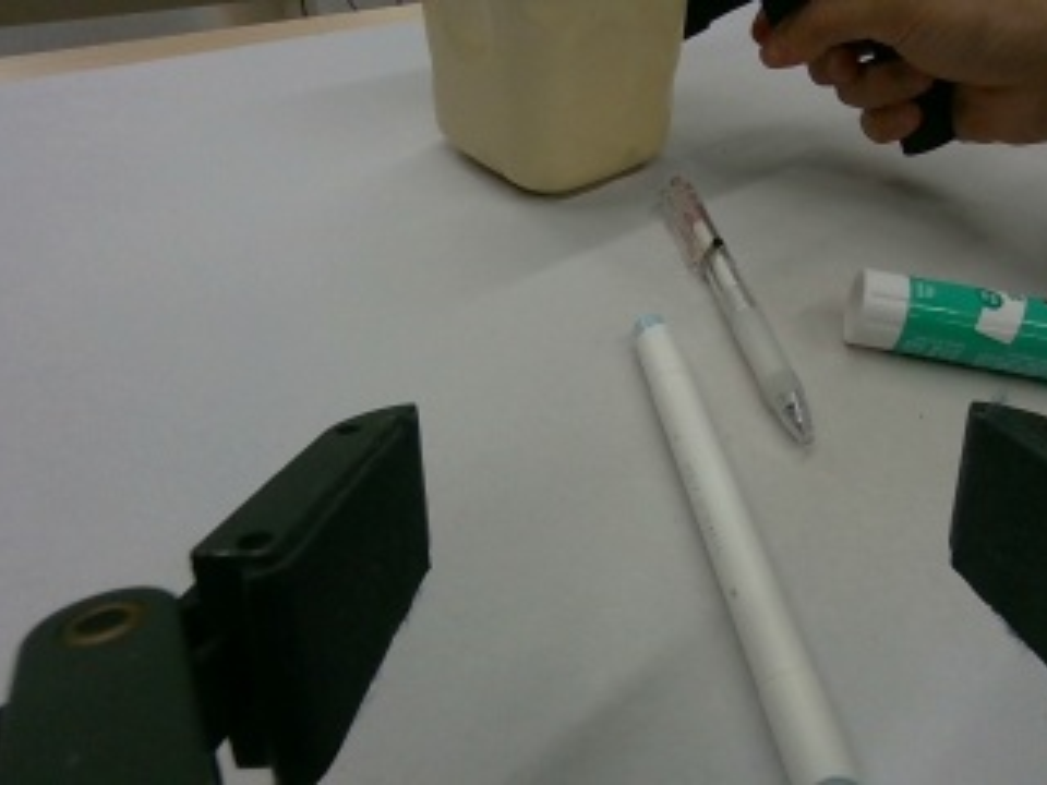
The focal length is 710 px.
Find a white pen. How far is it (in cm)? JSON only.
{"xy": [809, 744], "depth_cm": 13.3}
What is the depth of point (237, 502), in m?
0.168
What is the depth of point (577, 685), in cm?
14.5
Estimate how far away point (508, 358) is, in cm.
21.7
